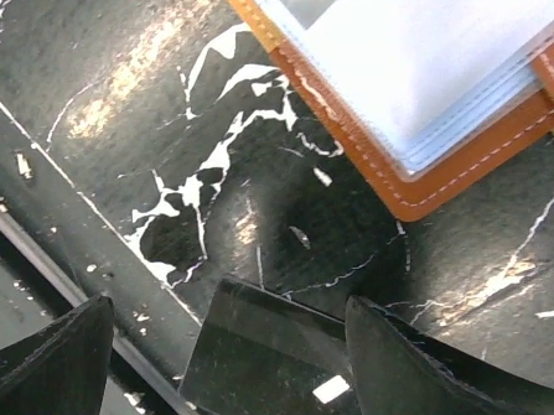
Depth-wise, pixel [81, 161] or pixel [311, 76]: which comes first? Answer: pixel [311, 76]
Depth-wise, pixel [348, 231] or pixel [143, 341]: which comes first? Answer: pixel [348, 231]
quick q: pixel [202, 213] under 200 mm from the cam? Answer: yep
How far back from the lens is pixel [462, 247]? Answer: about 143 mm
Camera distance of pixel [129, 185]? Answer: about 152 mm
